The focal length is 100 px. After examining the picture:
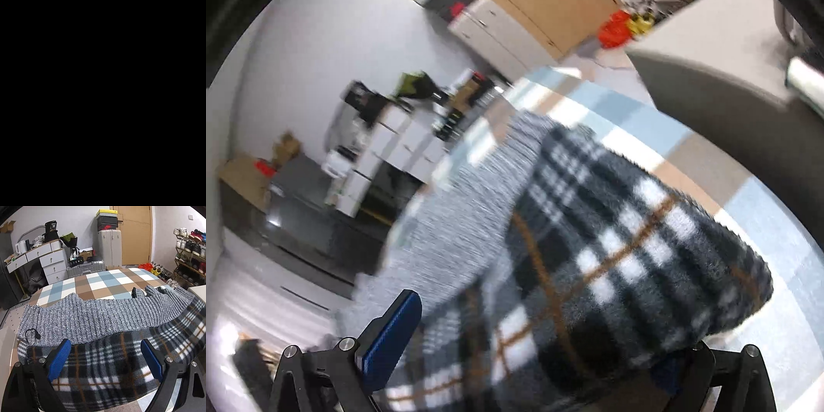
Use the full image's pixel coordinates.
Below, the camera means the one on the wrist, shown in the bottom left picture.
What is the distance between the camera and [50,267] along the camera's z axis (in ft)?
3.495

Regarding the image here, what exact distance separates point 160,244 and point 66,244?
5.580 feet

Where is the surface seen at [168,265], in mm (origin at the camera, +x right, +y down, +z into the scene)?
(1214, -845, 1405)

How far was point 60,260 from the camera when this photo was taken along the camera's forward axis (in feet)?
3.451

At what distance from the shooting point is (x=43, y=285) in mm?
1212

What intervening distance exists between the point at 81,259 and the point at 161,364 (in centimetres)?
109.7

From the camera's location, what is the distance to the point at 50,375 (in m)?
0.051

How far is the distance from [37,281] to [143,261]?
204.7 cm

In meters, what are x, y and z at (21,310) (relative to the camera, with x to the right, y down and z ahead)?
(-1.058, -0.005, 0.936)

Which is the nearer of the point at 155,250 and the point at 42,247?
the point at 42,247

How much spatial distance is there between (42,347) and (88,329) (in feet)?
0.270

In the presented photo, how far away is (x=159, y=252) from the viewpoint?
4.926ft

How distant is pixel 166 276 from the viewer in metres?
1.186

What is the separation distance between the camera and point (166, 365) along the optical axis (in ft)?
0.189

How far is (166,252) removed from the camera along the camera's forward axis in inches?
52.02

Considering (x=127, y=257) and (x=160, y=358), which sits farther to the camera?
(x=127, y=257)

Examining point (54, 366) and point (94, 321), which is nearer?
point (54, 366)
